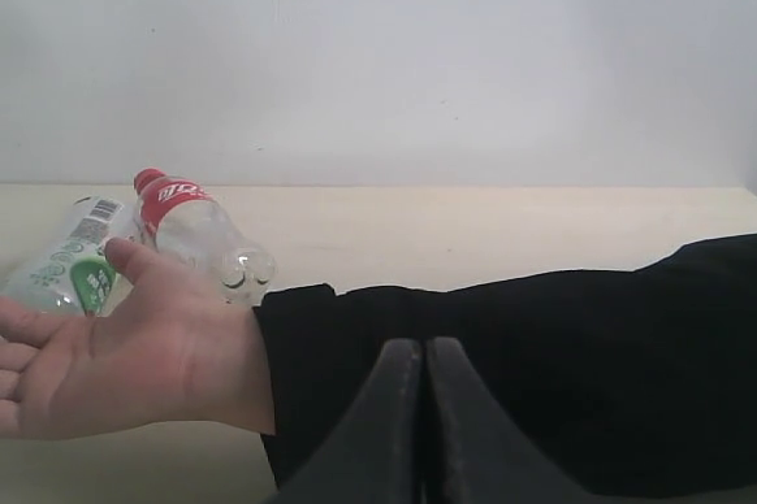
What's the left-right separation from the fingertips to the bottle near (68, 279)? [inches]
=> Left: 8.7 inches.
I need the approach-axis distance from the fingertips to the bottle near (68, 279). [inches]
=> Roughly 10.9 inches.
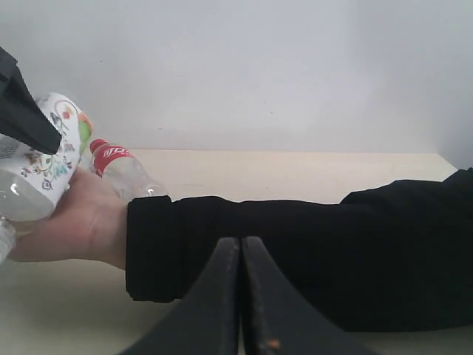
What's the left-right separation from the fingertips to the bottle near (35, 177)? [inches]
=> Left: 4.9 inches.
I need the approach-axis distance from the fingertips to the bottle near (35, 177). [inches]
=> Roughly 4.4 inches.
